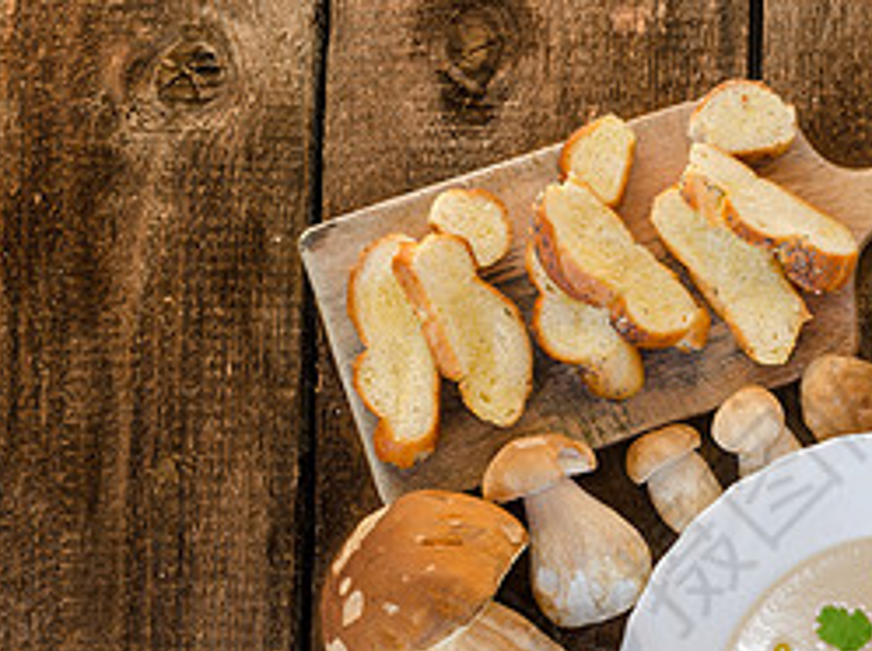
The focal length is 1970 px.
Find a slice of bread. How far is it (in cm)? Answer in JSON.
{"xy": [393, 358], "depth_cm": 78.3}
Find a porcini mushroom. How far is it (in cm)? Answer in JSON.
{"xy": [446, 617], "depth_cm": 71.4}
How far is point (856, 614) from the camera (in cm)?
76.2
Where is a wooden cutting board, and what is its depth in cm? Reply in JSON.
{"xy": [663, 369], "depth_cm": 78.9}
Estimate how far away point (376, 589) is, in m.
0.721
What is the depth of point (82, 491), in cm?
80.8
